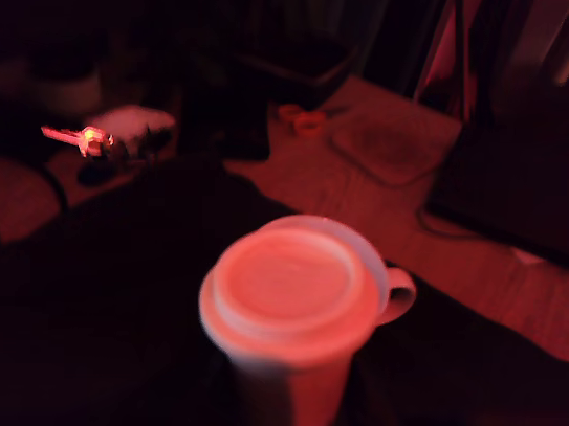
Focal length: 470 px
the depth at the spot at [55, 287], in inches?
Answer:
roughly 12.2 inches
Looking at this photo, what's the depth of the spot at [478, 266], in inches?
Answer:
roughly 15.6 inches
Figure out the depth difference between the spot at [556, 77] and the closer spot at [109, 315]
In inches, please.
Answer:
roughly 54.8 inches
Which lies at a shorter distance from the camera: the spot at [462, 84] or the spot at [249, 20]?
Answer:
the spot at [249, 20]
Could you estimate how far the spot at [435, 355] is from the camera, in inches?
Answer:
roughly 12.7 inches
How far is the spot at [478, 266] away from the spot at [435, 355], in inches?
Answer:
roughly 4.2 inches
